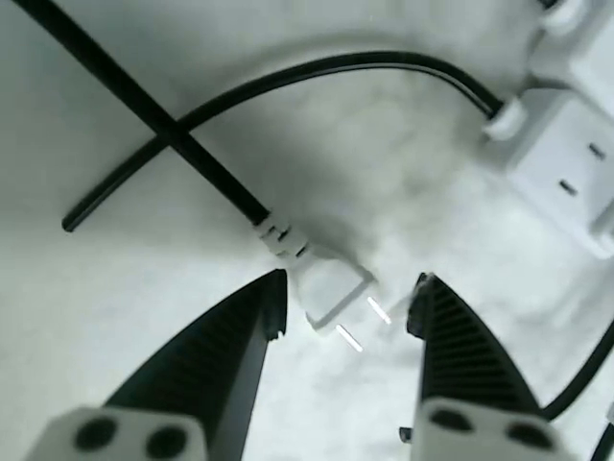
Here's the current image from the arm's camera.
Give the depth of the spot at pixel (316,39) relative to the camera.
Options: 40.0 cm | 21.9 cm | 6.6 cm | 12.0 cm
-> 12.0 cm
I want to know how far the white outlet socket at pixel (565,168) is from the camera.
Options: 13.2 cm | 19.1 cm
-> 13.2 cm
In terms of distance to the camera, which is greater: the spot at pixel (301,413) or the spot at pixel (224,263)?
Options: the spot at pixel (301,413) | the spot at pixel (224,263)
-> the spot at pixel (301,413)
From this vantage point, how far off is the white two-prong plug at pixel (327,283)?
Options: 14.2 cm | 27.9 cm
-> 14.2 cm
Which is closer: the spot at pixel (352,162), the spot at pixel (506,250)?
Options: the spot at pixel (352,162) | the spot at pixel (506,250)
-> the spot at pixel (352,162)
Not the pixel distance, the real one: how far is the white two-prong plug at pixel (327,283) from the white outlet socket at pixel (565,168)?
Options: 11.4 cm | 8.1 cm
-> 8.1 cm
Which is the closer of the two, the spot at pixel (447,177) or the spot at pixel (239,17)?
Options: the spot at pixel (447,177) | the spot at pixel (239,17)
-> the spot at pixel (239,17)
